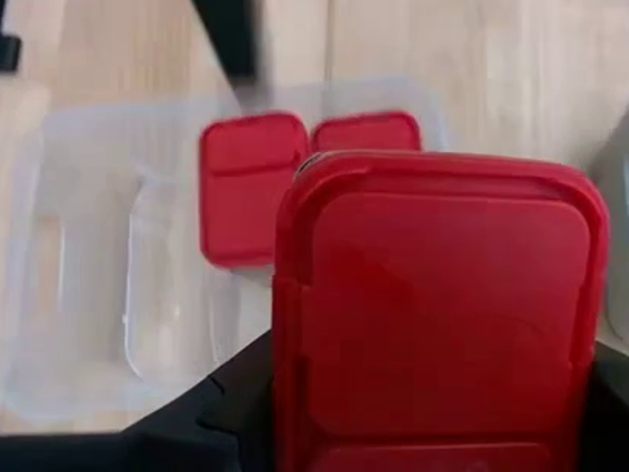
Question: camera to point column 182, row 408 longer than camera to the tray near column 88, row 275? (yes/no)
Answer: No

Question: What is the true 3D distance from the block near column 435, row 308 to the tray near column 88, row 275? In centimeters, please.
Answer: 29 centimetres

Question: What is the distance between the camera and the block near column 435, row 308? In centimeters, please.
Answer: 7 centimetres

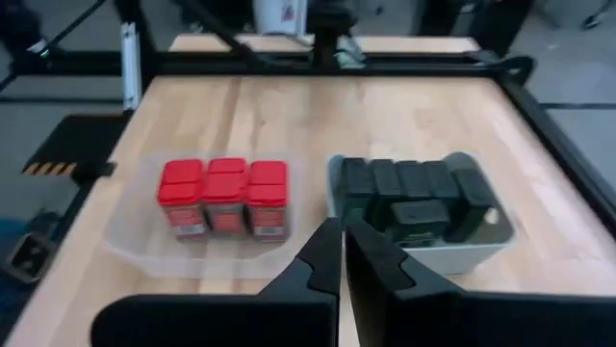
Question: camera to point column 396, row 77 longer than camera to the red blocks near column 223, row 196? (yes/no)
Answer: Yes

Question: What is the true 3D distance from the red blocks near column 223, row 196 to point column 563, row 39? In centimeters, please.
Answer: 374 centimetres

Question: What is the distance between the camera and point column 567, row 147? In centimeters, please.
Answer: 51 centimetres

